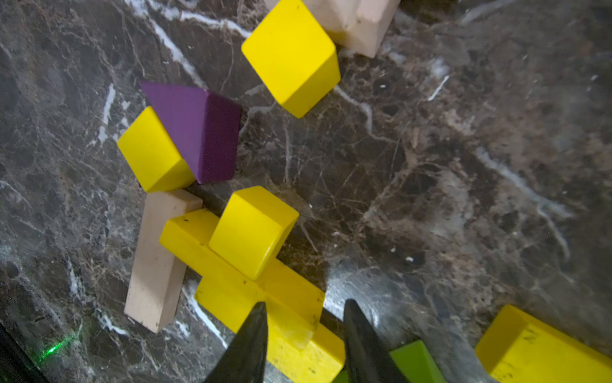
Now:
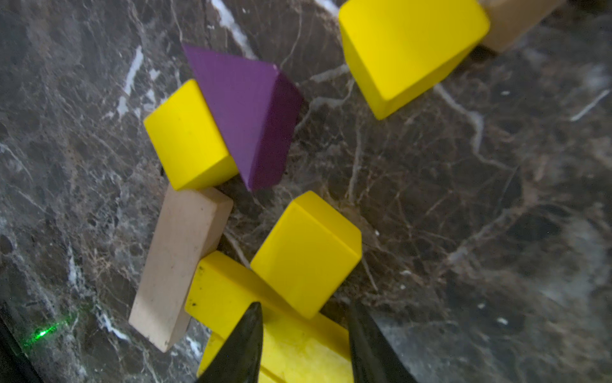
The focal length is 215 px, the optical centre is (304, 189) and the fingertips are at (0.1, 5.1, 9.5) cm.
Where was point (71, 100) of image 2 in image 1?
[59, 135]
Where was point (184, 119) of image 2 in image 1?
[146, 136]
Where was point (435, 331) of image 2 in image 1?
[364, 277]
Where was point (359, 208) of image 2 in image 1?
[295, 188]
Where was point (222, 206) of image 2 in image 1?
[192, 204]
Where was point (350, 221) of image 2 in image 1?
[285, 200]
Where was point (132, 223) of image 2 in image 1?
[120, 231]
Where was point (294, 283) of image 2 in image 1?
[241, 256]
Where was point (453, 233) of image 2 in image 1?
[364, 197]
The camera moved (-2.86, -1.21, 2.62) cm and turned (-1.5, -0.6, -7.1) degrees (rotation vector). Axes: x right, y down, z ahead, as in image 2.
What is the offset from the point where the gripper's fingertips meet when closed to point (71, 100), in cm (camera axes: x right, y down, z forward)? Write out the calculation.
Same point in image 1: (59, 135)
Lens distortion: small
With the camera's turn undone = (59, 135) rotated by (1.5, 0.6, 7.1) degrees = (71, 100)
Disparity in x = 71 − 71 = 0 px, too small to triangulate
Depth ≈ 13.7 cm
Right of the camera ≈ -14.9 cm
Down from the camera ≈ -5.3 cm
Offset = (right, down, depth) − fingertips = (-14.9, -5.3, 13.7) − (0.1, 5.1, 9.5) = (-15.0, -10.4, 4.2) cm
If I closed now, would that point be between the fingertips? no
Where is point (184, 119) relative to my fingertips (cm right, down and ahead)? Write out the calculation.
Same point in image 1: (146, 136)
Lens distortion: small
With the camera's turn undone = (146, 136) rotated by (1.5, 0.6, 7.1) degrees = (156, 111)
Disparity in x = 156 − 184 = -28 px
Pixels from centre = 156 − 304 = -148 px
Depth = (focal length × move right − pixels from centre × move ahead) / disparity = (215 × (-2.86) − (-148) × 2.62) / (-28) = (-614.9 − (-387.76)) / (-28) = -227.14 / (-28) = 8.1 cm
Right of the camera = (x − centre x) × depth / focal length = (184 − 304) × 8.1 / 215 = -4.5 cm
Down from the camera = (y − centre y) × depth / focal length = (119 − 189) × 8.1 / 215 = -2.6 cm
Offset = (right, down, depth) − fingertips = (-4.5, -2.6, 8.1) − (0.1, 5.1, 9.5) = (-4.6, -7.7, -1.4) cm
If I closed now, would that point be between the fingertips? no
